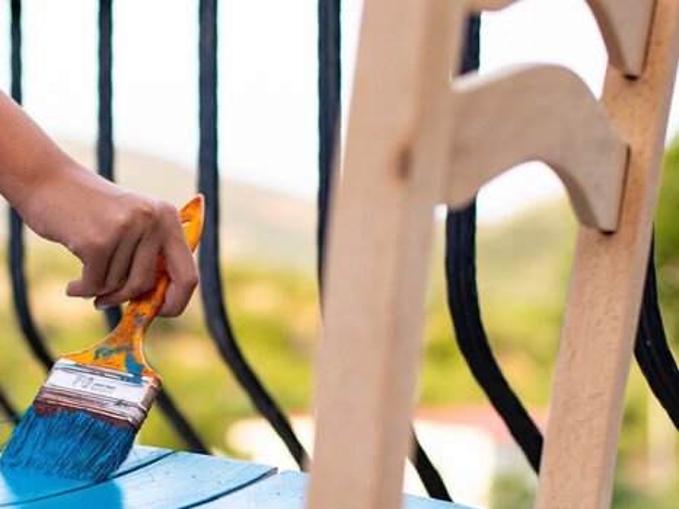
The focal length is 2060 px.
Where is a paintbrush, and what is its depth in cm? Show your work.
Position in the image: (96, 393)
Edges: (47, 471), (201, 197)
Apparent span = sqrt((201 - 47)**2 + (471 - 197)**2) = 314 px
Physical span ~ 19.4 cm
Depth = focal length * physical span / apparent span = 2060 * 19.4 / 314 = 127.3 cm
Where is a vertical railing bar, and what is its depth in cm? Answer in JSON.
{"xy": [503, 390], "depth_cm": 145.6}
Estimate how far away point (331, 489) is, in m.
0.990
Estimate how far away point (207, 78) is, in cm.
156.7
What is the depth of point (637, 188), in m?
1.196
